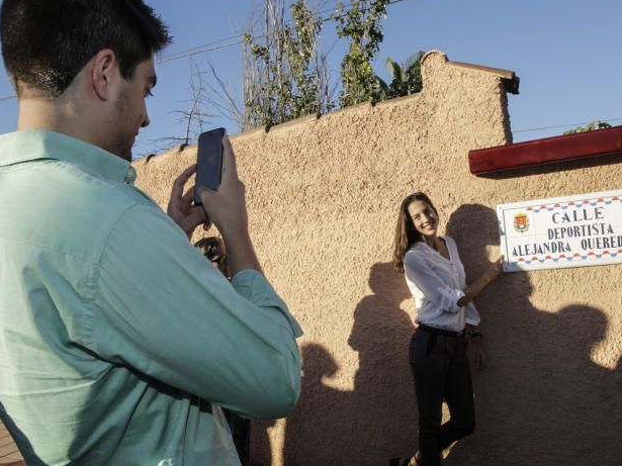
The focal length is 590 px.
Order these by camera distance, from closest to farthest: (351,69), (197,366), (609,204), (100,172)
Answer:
(197,366), (100,172), (609,204), (351,69)

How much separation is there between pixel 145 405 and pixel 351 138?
3.45m

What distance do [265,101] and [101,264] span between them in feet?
24.1

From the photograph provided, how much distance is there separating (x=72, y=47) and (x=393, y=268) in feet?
10.1

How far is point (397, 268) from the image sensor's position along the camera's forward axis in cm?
382

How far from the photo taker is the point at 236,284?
3.37 feet

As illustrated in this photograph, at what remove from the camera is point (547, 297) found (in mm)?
3522

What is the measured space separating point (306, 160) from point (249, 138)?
0.61 m

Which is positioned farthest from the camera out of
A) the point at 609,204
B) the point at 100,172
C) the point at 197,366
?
the point at 609,204

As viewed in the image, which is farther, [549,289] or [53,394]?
[549,289]

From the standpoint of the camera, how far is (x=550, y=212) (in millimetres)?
3494

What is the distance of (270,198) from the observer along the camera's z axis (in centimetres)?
463

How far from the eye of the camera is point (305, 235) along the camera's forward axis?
4.44 m

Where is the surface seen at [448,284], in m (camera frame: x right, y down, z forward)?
(0.85, 0.32, 3.58)

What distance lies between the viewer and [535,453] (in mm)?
3538

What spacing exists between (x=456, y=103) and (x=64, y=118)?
3.15 meters

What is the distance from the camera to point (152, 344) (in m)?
0.85

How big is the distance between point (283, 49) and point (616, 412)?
20.8 feet

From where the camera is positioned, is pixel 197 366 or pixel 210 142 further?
pixel 210 142

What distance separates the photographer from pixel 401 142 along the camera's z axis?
403 cm

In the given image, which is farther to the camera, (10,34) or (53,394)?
(10,34)

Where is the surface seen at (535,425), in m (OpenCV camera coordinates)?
(1.38, 1.18, 3.53)

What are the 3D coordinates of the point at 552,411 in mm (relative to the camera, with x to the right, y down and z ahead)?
(1465, 1084, 3478)
